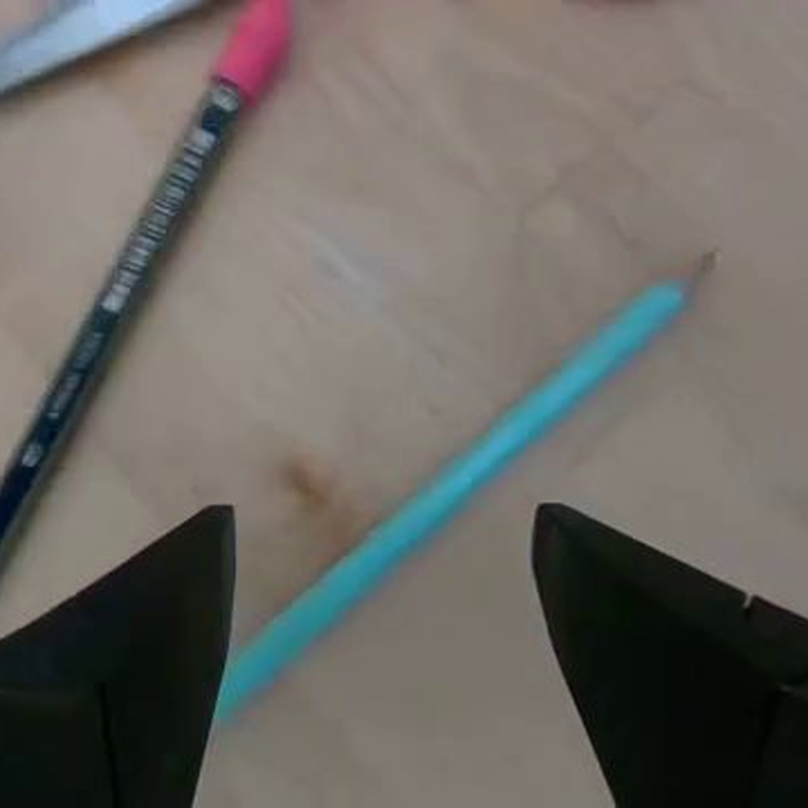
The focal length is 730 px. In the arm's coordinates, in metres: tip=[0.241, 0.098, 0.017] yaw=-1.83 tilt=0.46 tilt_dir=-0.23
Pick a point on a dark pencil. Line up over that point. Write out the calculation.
Dark pencil: at (120, 292)
Going straight down, the gripper lands at: (368, 522)
Gap right in the image ~ -0.049 m
Gap up in the image ~ 0.045 m
Image right, in the arm's axes = (cos(yaw), sin(yaw)) = (cos(-1.83), sin(-1.83)) = (-0.256, -0.967)
Image up, in the arm's axes = (-sin(yaw), cos(yaw)) = (0.967, -0.256)
Move = gap right * image right + gap up * image up = -0.049 * (-0.256, -0.967) + 0.045 * (0.967, -0.256) = (0.056, 0.036) m
New position = tip + move = (0.241, 0.098) + (0.056, 0.036) = (0.297, 0.134) m
Distance to move = sqrt(0.056**2 + 0.036**2) = 0.067 m
Lined up already (within 0.02 m)? 0.067 >= 0.02, so no
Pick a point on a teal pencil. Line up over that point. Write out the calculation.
Teal pencil: at (492, 470)
Going straight down, the gripper lands at: (368, 522)
Gap right in the image ~ 0.024 m
Gap up in the image ~ 0.011 m
Image right, in the arm's axes = (cos(yaw), sin(yaw)) = (cos(-1.83), sin(-1.83)) = (-0.256, -0.967)
Image up, in the arm's axes = (-sin(yaw), cos(yaw)) = (0.967, -0.256)
Move = gap right * image right + gap up * image up = 0.024 * (-0.256, -0.967) + 0.011 * (0.967, -0.256) = (0.004, -0.026) m
New position = tip + move = (0.241, 0.098) + (0.004, -0.026) = (0.245, 0.072) m
Distance to move = sqrt(0.004**2 + (-0.026)**2) = 0.026 m
Lined up already (within 0.02 m)? 0.026 >= 0.02, so no
